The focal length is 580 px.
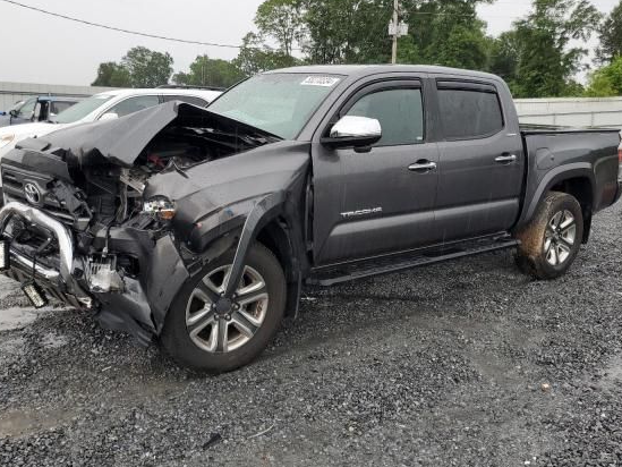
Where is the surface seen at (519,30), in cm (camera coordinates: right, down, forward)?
(1884, -1838, 5242)

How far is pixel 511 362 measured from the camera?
12.7ft

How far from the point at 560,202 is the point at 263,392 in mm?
3561

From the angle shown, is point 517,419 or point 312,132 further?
point 312,132

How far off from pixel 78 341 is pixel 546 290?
397 cm

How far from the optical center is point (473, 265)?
20.0 ft

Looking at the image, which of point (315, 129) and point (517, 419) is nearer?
point (517, 419)

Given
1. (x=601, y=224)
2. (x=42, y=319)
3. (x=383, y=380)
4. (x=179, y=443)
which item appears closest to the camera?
(x=179, y=443)

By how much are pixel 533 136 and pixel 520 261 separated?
1190mm

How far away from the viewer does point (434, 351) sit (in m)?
3.96

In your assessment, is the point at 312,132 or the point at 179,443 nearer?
the point at 179,443

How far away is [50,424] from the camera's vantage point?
2975 mm

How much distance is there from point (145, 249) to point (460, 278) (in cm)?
344

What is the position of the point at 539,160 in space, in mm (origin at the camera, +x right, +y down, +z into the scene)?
(2062, -659, 5254)

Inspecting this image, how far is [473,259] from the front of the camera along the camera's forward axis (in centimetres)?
636

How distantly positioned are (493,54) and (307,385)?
65285 millimetres

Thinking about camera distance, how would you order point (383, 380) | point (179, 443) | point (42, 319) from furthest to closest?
point (42, 319) → point (383, 380) → point (179, 443)

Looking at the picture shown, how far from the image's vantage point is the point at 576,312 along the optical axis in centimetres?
479

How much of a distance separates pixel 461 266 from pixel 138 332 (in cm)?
378

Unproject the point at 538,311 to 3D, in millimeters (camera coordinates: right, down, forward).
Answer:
(1871, 637, 4819)

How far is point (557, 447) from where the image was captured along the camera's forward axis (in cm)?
290

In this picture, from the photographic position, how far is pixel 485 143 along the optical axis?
190 inches

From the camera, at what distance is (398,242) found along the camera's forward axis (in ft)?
14.1
